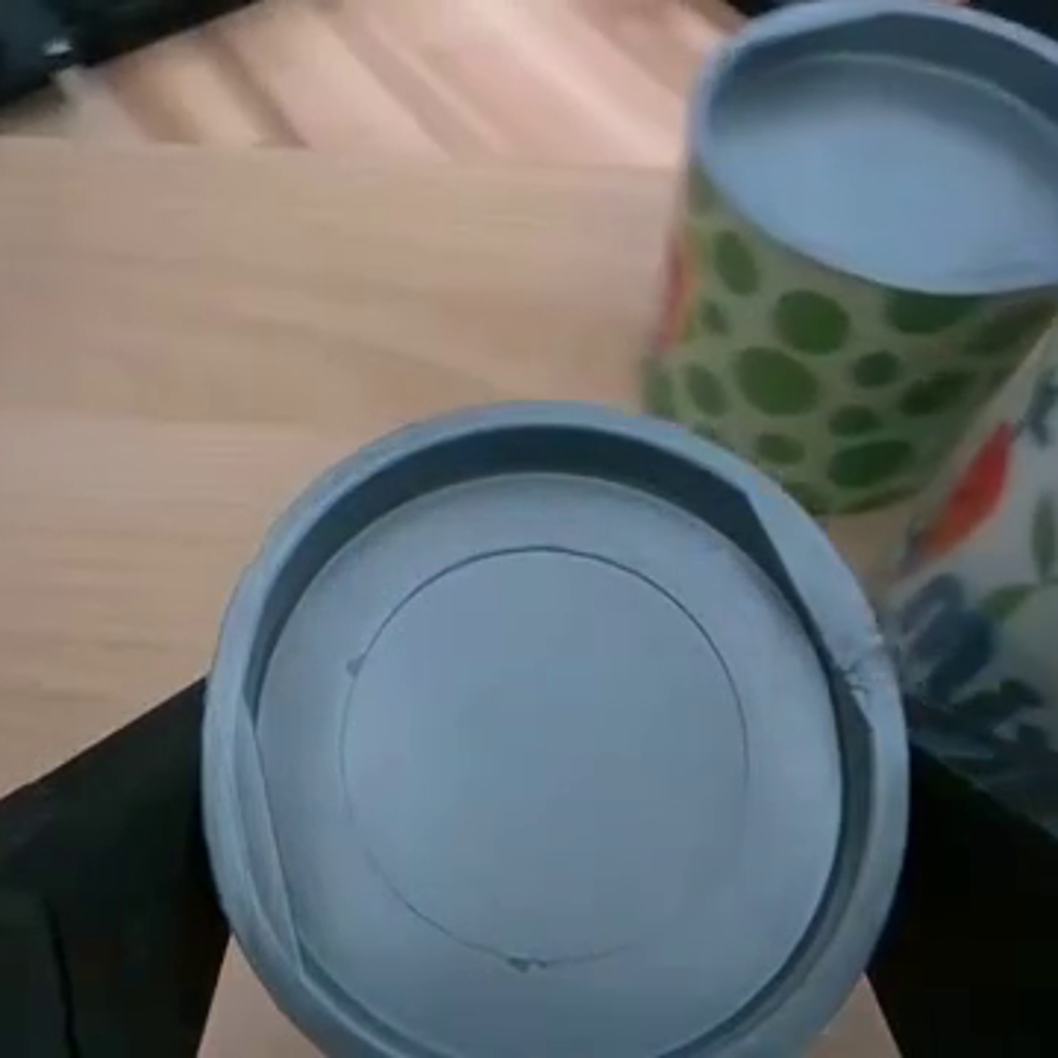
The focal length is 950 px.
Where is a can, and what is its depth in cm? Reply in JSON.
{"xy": [553, 715], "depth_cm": 9.4}
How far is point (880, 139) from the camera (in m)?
0.153
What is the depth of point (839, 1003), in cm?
7.9
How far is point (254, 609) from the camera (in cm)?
9.5
